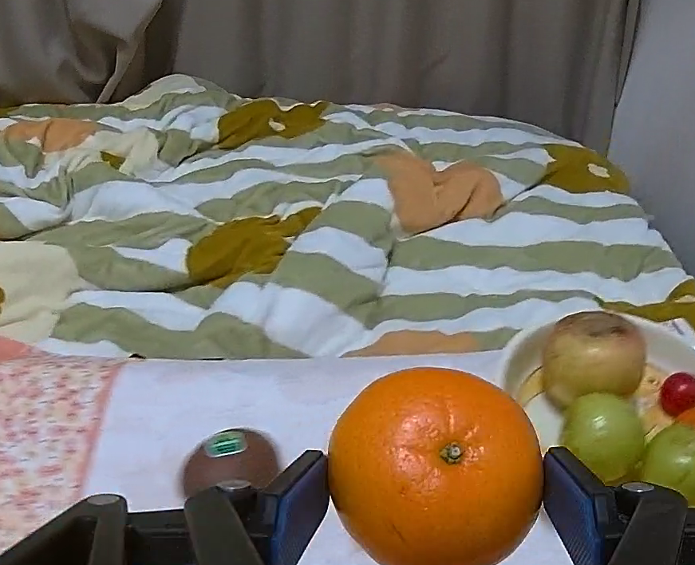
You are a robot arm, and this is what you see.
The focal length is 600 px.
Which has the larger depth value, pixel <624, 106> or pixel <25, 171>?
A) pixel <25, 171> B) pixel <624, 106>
B

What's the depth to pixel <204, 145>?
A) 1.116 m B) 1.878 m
A

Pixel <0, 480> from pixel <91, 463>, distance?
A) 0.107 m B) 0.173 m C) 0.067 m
C

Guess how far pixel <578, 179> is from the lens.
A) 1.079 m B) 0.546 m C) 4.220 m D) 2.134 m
A

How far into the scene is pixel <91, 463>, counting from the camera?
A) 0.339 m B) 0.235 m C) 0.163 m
A

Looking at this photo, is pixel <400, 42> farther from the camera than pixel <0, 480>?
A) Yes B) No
A

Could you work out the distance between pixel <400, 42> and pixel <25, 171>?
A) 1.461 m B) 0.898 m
B

